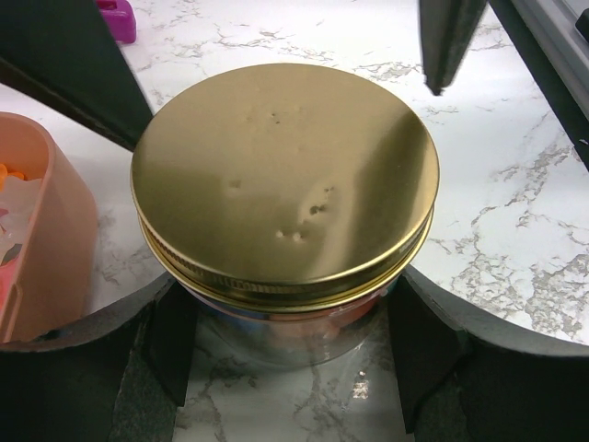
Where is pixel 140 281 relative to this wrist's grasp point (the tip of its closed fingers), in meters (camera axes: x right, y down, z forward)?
(-0.066, 0.006, 0.003)

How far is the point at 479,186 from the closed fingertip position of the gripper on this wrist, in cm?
10.4

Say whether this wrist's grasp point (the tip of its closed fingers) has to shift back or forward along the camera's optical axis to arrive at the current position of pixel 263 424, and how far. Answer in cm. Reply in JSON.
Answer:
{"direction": "back", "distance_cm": 2.6}

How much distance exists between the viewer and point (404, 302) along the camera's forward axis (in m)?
0.118

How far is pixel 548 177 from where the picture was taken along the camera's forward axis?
0.183 m

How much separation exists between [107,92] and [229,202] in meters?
0.045

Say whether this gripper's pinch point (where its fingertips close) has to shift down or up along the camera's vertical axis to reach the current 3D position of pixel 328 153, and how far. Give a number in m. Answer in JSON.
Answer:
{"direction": "up", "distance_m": 0.037}

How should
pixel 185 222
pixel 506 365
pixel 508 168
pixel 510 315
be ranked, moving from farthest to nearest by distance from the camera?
pixel 508 168
pixel 510 315
pixel 185 222
pixel 506 365

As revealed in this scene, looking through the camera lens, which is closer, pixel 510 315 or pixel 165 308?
pixel 165 308

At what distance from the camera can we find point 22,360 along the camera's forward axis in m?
0.050

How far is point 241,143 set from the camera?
98 millimetres

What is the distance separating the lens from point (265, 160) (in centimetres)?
9.5

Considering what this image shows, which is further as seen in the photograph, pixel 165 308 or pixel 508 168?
pixel 508 168

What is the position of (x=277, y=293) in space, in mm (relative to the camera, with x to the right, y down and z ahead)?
(-5, 15, 78)

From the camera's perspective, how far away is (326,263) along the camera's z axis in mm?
78

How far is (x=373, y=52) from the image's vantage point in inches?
9.61

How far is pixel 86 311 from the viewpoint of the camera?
0.473 ft

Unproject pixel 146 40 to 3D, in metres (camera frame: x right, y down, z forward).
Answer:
(-0.109, -0.130, 0.254)

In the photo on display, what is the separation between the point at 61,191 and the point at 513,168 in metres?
0.208

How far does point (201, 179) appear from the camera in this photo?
0.299 feet

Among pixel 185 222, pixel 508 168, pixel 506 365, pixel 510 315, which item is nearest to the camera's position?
pixel 506 365

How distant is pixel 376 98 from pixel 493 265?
0.095 m

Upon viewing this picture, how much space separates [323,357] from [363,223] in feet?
0.221

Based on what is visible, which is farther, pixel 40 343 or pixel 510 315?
pixel 510 315

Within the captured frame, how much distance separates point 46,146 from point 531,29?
338mm

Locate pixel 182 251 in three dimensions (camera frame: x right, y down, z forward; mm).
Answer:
(-26, 6, 80)

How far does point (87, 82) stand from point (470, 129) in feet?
0.619
